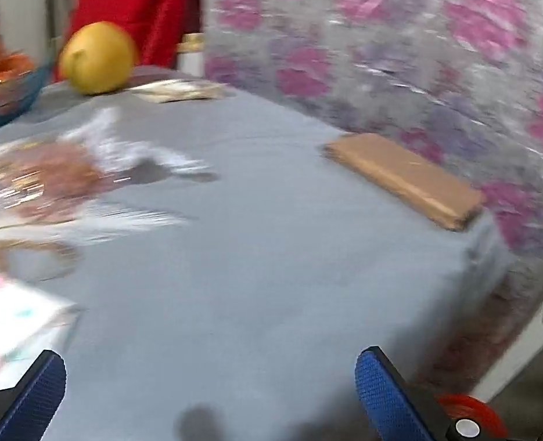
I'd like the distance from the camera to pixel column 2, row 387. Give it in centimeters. 13.0 cm.
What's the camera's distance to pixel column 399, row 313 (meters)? 0.220 m.
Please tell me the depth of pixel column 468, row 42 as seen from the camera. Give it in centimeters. 41.2 cm.
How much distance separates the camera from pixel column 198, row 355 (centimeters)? 17.6 cm.
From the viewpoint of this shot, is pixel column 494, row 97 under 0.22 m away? No.
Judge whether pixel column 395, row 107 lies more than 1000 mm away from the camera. No.
